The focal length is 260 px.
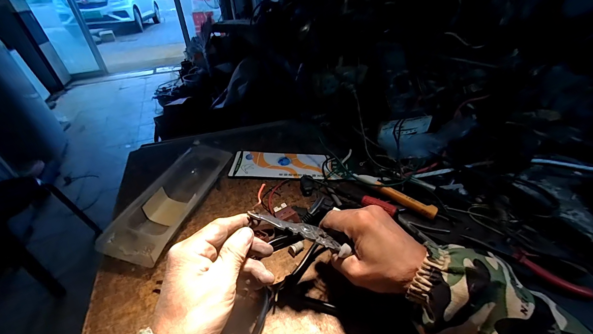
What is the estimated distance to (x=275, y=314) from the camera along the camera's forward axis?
0.314 meters

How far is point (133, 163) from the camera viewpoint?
0.546 metres

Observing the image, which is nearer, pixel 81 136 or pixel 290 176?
pixel 290 176

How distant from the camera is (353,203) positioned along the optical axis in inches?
17.83

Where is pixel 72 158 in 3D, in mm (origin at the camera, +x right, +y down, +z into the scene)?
(-1735, -65, 2020)

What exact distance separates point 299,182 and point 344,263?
23.4 cm

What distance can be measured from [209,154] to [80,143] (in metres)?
2.381

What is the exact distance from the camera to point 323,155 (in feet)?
1.870

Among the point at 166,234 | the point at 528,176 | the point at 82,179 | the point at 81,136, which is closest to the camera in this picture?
the point at 166,234

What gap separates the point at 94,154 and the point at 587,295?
2.609 m

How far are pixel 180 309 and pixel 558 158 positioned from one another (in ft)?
2.217

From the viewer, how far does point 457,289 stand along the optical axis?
0.231 m

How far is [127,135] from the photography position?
2.284 metres

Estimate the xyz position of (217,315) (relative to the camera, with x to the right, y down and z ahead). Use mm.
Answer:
(-63, 119, 208)

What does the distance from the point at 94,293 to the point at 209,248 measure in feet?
0.703

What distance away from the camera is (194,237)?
239 mm

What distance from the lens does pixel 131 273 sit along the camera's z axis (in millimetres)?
352

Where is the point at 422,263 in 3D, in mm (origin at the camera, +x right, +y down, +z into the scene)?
(123, 94, 256)

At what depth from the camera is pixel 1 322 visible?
107.2 cm

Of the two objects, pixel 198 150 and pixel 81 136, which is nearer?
pixel 198 150

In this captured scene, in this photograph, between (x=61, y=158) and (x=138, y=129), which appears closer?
(x=61, y=158)

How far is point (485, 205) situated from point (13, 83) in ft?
9.041

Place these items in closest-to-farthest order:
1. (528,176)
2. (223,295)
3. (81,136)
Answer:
(223,295)
(528,176)
(81,136)
